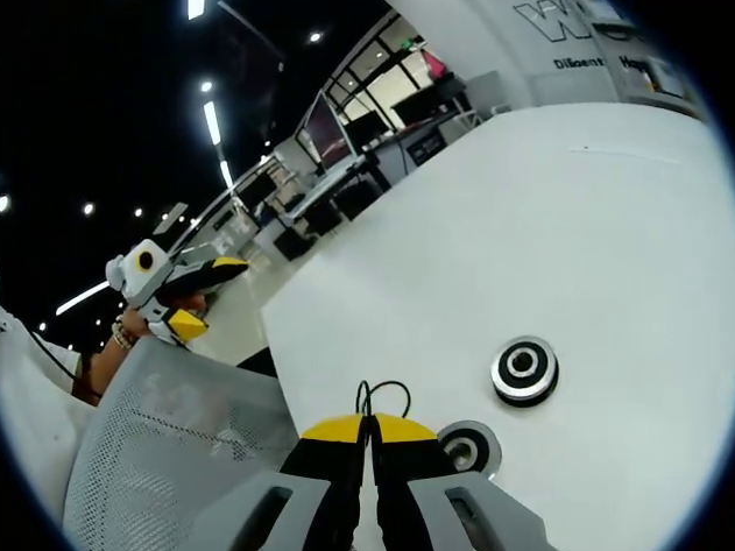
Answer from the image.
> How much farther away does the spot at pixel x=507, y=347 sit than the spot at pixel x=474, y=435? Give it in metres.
By about 0.029 meters.
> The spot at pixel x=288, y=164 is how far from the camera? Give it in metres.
4.245 meters from the camera.
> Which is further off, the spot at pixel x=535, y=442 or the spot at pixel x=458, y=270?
The spot at pixel x=458, y=270, by depth.
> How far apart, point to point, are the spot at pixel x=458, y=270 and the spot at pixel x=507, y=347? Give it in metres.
It comes to 0.122 meters.
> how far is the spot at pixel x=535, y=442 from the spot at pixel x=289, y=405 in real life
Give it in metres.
0.233 meters or so.
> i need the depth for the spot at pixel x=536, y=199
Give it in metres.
I'd say 0.247 meters.
